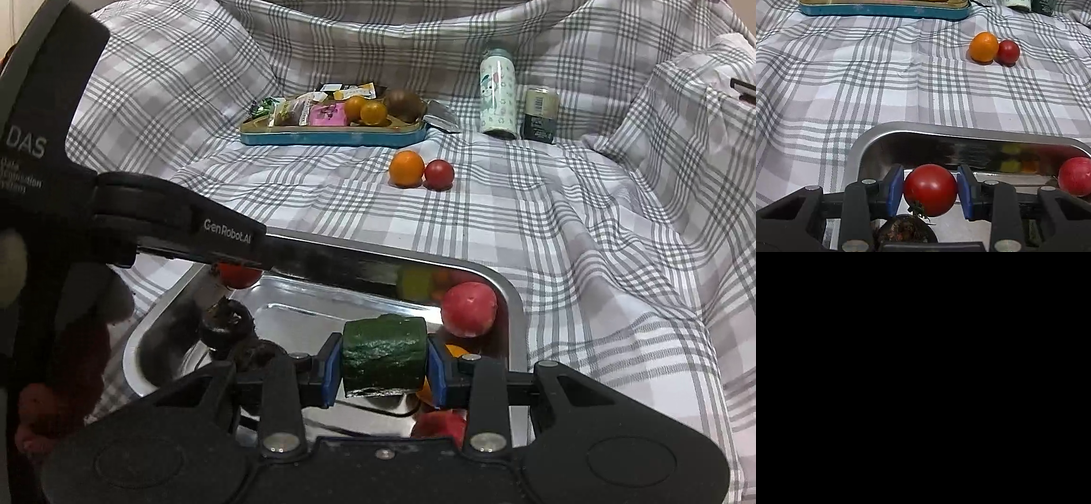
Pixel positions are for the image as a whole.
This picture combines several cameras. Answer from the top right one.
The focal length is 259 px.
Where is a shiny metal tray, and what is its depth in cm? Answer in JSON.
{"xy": [965, 131], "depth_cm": 23.4}
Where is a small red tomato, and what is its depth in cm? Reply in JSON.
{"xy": [1008, 51], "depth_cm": 33.5}
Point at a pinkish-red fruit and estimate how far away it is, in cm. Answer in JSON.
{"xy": [1077, 176], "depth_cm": 21.9}
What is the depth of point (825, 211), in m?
0.089
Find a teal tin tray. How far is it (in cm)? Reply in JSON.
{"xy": [881, 7], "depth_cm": 39.3}
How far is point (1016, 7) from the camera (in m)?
0.498
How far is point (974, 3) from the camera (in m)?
0.465
